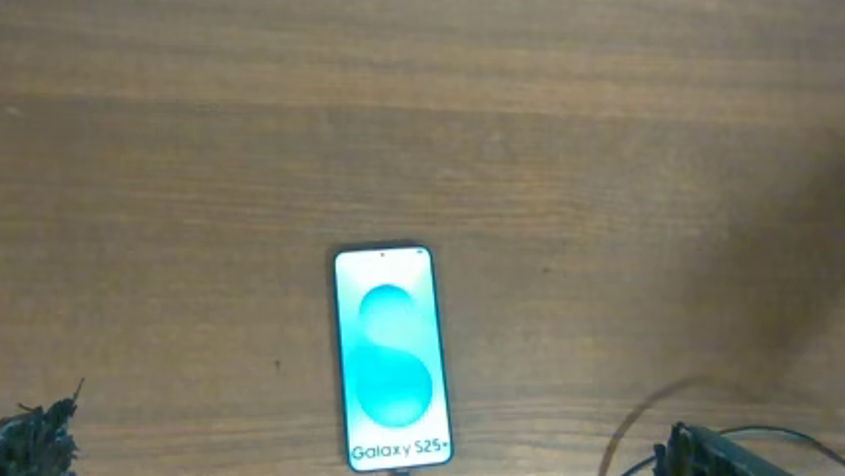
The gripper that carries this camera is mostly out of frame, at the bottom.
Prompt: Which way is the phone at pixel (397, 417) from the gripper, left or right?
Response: right

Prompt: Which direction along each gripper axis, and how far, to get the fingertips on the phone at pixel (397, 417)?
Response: right 0.6 in / down 9.9 in / forward 11.1 in

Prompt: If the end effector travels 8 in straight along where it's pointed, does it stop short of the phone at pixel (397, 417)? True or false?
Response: true

